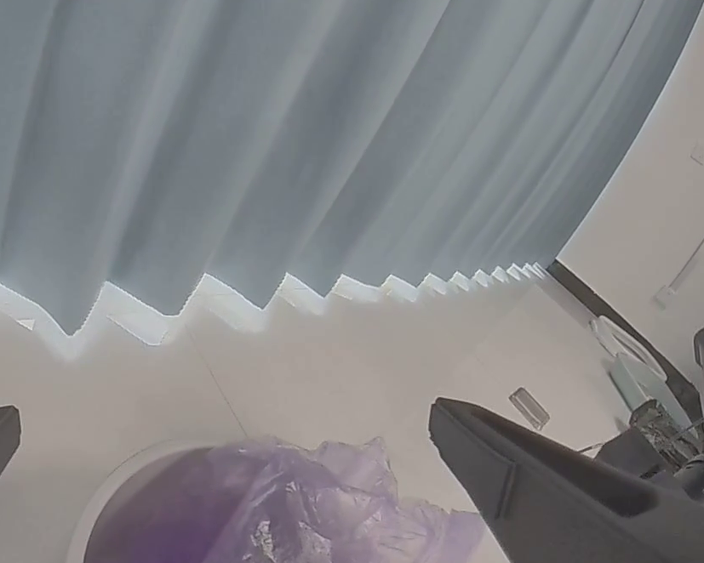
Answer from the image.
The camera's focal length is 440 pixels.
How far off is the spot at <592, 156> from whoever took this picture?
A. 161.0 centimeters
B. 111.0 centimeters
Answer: A. 161.0 centimeters
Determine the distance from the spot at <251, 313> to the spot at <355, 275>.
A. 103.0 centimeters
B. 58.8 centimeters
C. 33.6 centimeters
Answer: C. 33.6 centimeters
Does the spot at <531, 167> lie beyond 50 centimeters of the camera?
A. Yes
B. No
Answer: A. Yes
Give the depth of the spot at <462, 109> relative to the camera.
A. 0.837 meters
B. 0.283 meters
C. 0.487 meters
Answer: A. 0.837 meters
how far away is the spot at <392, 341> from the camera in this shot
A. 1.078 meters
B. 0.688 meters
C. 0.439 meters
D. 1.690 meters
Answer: A. 1.078 meters
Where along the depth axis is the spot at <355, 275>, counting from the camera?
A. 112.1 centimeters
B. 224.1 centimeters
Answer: A. 112.1 centimeters
